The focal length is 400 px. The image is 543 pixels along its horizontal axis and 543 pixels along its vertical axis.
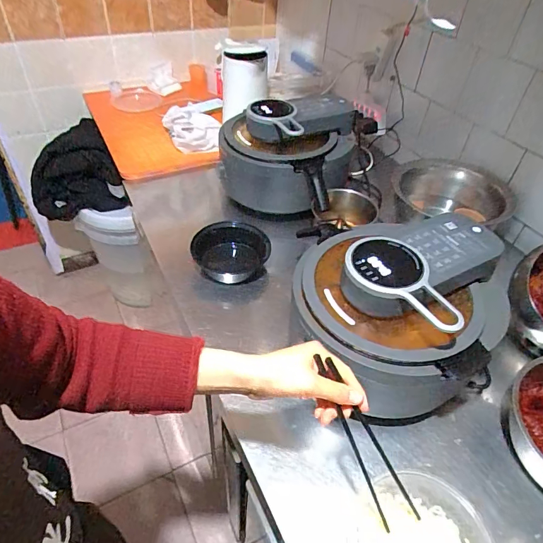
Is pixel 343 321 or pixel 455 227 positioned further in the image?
pixel 455 227

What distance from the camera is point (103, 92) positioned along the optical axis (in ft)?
4.446

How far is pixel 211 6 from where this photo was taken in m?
1.476

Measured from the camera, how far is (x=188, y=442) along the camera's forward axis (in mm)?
1404

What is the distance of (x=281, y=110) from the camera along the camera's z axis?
943 millimetres

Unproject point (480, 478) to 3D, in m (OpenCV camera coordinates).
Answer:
(0.315, 0.312, 0.600)

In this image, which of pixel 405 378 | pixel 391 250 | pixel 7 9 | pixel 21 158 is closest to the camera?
pixel 405 378

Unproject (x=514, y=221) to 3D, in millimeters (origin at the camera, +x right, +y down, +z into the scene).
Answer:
(585, -121, 961)

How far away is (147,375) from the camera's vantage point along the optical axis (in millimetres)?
414

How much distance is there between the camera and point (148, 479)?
52.24 inches

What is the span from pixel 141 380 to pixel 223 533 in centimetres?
106.5

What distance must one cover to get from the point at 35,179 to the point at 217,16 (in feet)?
2.898

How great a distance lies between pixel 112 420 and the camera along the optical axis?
142.3 cm

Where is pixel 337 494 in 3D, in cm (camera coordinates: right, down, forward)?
(9.3, 31.3, 56.0)

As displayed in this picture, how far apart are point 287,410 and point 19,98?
1.356 m

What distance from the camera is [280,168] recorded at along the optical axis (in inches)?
35.00

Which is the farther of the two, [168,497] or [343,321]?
[168,497]

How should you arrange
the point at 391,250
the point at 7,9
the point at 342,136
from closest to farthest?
the point at 391,250 < the point at 342,136 < the point at 7,9

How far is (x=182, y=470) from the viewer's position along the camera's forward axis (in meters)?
1.358

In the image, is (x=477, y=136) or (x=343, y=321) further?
(x=477, y=136)

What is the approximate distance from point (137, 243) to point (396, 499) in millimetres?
1239

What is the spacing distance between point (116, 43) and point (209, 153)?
0.552m

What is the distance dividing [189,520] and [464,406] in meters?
0.987
